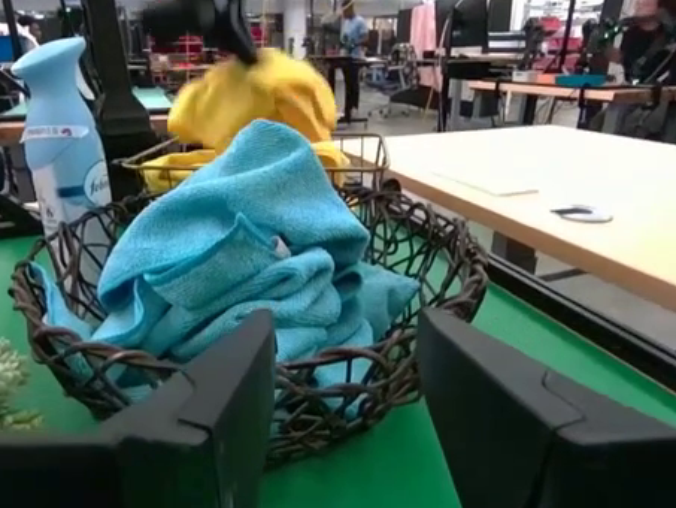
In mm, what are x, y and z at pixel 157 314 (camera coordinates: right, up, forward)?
(-106, -35, 276)

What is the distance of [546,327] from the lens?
0.451 meters

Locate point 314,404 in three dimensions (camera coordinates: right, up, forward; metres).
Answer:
(-0.012, -0.075, 0.243)

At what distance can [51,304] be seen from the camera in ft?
0.846

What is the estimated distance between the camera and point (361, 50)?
526.0 centimetres

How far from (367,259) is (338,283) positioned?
0.401 ft

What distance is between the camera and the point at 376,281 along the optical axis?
0.382 m

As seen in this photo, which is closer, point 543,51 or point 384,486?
point 384,486

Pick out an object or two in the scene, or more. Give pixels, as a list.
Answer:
- wire basket (379, 157)

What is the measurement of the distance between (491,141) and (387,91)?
4.434m

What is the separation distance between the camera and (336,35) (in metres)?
5.197

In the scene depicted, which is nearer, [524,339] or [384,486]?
[384,486]

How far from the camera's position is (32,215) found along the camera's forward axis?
0.666m

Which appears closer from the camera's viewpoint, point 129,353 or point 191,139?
point 129,353

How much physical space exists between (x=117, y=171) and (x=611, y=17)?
154.10 inches

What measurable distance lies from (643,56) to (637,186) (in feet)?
10.885

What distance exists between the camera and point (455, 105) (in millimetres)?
4715

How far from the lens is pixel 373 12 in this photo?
513.9 centimetres
